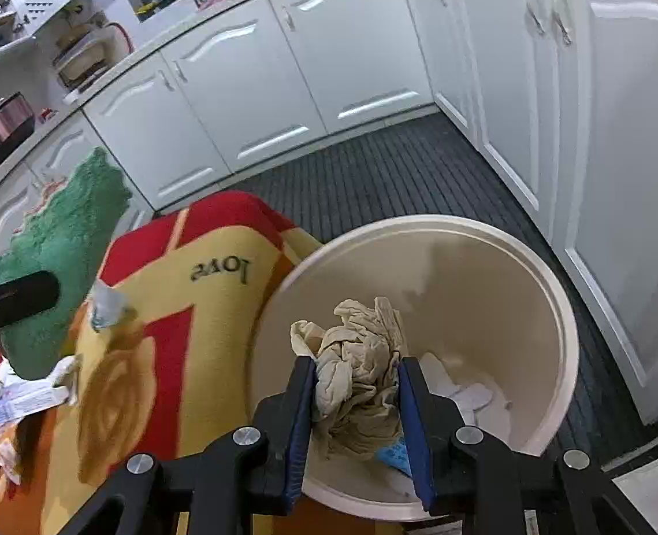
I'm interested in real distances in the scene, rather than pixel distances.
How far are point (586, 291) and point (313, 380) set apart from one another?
0.658 meters

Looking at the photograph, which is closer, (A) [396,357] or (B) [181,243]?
(A) [396,357]

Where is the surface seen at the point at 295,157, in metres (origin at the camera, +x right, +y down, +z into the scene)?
(-0.147, -0.470, 1.478)

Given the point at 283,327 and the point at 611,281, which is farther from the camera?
the point at 611,281

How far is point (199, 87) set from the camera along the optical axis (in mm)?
1203

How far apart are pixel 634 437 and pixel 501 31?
79.2 cm

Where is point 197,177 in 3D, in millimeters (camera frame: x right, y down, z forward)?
(-595, -403, 1496)

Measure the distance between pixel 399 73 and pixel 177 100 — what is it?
88.7 centimetres

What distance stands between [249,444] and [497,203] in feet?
3.230

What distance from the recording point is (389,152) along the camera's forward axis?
1264 mm

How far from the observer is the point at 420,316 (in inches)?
16.35

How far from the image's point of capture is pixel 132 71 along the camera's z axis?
3.603ft

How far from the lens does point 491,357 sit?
40.5cm

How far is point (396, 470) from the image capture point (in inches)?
13.01

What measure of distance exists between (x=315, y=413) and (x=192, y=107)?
1459 millimetres

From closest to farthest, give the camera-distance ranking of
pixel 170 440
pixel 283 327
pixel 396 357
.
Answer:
pixel 396 357 → pixel 170 440 → pixel 283 327

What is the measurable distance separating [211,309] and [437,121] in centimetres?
132.6

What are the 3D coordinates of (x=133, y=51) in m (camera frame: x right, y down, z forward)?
(-1.077, -1.171, 1.457)

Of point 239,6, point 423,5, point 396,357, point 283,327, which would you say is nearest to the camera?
point 396,357

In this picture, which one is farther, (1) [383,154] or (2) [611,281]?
(1) [383,154]

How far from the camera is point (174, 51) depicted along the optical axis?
1.080 metres

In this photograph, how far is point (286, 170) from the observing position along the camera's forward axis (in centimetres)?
144.7

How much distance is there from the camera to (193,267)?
296mm
